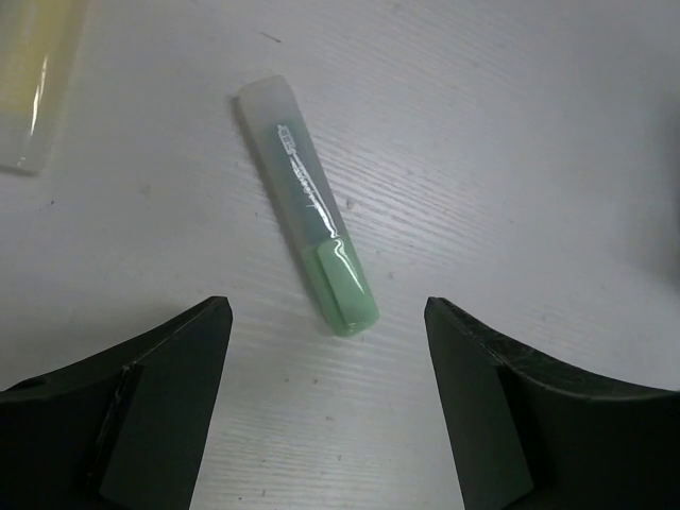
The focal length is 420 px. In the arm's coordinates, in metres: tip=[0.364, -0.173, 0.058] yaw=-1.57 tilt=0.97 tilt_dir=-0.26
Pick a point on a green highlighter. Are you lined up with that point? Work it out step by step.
Green highlighter: pixel (308, 234)
Spot straight below the gripper: (297, 299)
Error right in the image: about 0.002 m
Error up in the image: about 0.028 m
Image right, in the arm's axes = (cos(yaw), sin(yaw)) = (cos(-1.57), sin(-1.57)) = (0.001, -1.000)
Image up, in the arm's axes = (-sin(yaw), cos(yaw)) = (1.000, 0.001)
Move = error right * image right + error up * image up = 0.002 * (0.001, -1.000) + 0.028 * (1.000, 0.001) = (0.028, -0.002) m
New position = tip + move = (0.364, -0.173) + (0.028, -0.002) = (0.392, -0.175) m
Distance to move = sqrt(0.028^2 + (-0.002)^2) = 0.028 m
Lined up (within 0.02 m)? 0.028 >= 0.02, so no
